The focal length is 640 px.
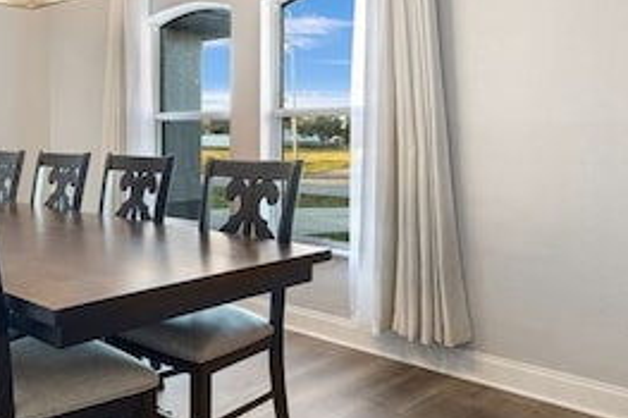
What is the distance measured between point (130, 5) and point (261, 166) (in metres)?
2.49

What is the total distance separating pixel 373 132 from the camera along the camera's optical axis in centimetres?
340

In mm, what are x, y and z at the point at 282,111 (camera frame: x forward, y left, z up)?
(3969, 215, 613)

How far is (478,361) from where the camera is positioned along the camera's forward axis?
10.8ft

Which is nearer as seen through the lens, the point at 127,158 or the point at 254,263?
the point at 254,263

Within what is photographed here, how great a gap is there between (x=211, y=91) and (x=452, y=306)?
2164mm

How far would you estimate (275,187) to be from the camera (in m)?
2.56

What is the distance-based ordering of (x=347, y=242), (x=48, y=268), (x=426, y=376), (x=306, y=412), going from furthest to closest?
(x=347, y=242) > (x=426, y=376) > (x=306, y=412) > (x=48, y=268)

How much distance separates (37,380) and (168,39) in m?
3.52

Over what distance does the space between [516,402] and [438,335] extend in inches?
15.7

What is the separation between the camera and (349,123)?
367 cm

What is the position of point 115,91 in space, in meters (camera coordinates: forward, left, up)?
(4.53, 1.48, 0.87)

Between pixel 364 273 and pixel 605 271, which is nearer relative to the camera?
pixel 605 271

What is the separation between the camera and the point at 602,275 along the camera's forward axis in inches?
117

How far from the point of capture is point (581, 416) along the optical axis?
2993mm

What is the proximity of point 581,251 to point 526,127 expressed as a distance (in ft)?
1.85

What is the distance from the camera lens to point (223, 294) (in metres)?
1.78

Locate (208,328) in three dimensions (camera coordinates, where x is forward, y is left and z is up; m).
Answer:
(2.17, 0.37, -0.39)

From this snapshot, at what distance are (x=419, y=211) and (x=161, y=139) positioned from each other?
88.2 inches

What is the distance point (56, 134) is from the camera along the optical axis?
5142 mm

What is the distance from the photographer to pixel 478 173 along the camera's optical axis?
10.6 ft

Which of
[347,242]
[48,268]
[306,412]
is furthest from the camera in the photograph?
[347,242]
